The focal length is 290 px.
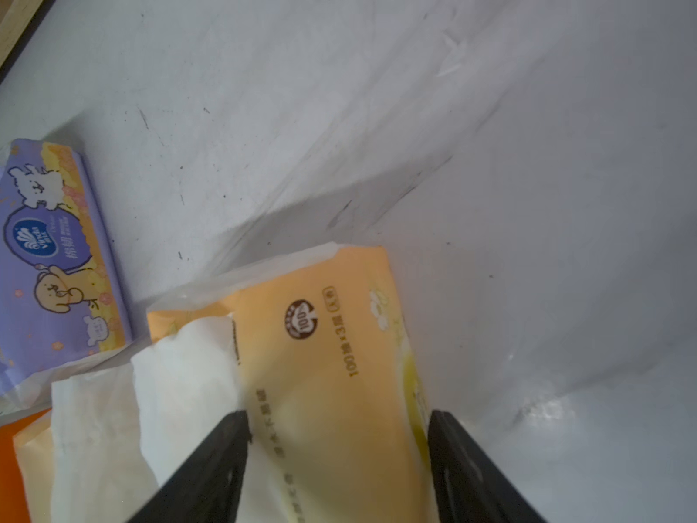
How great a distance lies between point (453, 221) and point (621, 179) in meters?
0.054

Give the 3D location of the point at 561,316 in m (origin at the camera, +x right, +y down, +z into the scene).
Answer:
(0.077, 0.019, 0.109)

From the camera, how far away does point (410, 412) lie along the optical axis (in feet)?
0.291

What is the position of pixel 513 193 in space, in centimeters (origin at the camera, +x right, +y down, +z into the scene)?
(6.2, -2.4, 11.2)

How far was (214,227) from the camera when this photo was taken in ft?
0.534

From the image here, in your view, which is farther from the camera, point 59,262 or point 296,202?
point 59,262

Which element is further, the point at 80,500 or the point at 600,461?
the point at 80,500

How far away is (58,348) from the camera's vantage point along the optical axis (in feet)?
0.500

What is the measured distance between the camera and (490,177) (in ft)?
0.377

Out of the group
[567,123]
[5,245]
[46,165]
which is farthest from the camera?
[46,165]

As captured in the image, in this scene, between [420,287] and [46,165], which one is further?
[46,165]

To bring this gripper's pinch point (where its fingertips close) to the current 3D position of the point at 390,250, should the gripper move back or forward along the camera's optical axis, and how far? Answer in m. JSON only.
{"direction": "forward", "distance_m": 0.034}

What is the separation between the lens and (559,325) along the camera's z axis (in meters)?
0.109

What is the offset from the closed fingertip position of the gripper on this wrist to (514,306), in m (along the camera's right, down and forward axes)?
(0.066, -0.035, 0.019)

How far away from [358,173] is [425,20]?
0.203 ft

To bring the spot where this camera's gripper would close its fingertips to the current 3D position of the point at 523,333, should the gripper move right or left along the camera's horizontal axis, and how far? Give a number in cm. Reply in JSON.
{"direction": "right", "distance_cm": 6.9}

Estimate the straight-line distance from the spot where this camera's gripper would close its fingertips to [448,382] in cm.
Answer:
5.2

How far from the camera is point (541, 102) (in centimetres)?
10.8

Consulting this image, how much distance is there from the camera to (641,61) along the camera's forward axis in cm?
9.8

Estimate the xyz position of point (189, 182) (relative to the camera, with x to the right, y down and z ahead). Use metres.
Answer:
(-0.093, -0.043, 0.168)

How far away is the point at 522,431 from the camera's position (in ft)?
0.374

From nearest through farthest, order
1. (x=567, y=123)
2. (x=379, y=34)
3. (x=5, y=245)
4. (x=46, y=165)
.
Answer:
1. (x=567, y=123)
2. (x=379, y=34)
3. (x=5, y=245)
4. (x=46, y=165)

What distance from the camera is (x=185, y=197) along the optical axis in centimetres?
17.0

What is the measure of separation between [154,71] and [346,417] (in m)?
0.211

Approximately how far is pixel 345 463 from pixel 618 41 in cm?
15.2

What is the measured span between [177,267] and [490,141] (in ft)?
0.580

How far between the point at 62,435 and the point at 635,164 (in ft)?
0.838
